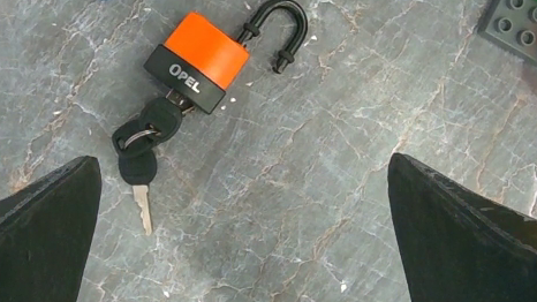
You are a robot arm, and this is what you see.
If someone wants to set a spoon beside the key located at <137, 166> on the same side as the gripper, which side, left or right, in the camera's view should they use?
=> right
Would a person facing the camera need to reach to their right to get the key located at <137, 166>?
=> yes
